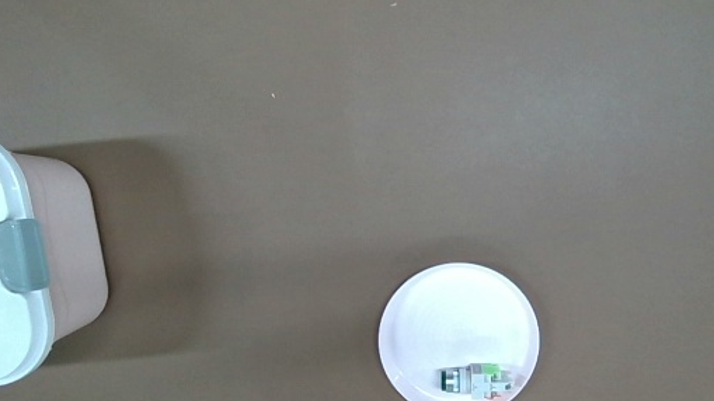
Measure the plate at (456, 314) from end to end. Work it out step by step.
Actual size ≈ 18.3 cm
Edge pixels: (403, 396), (514, 285)
Size in pixels = √((514 − 403)² + (396 − 285)²) = 157 px
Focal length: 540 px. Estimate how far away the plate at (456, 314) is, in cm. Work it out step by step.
Depth = focal length × actual size / size in pixels = 540 × 18.3 / 157 = 62.9 cm
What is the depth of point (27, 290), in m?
0.480
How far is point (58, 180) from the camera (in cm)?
56.2
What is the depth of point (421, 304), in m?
0.629
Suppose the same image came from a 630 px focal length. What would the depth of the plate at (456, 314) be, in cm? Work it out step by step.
Depth = focal length × actual size / size in pixels = 630 × 18.3 / 157 = 73.4 cm
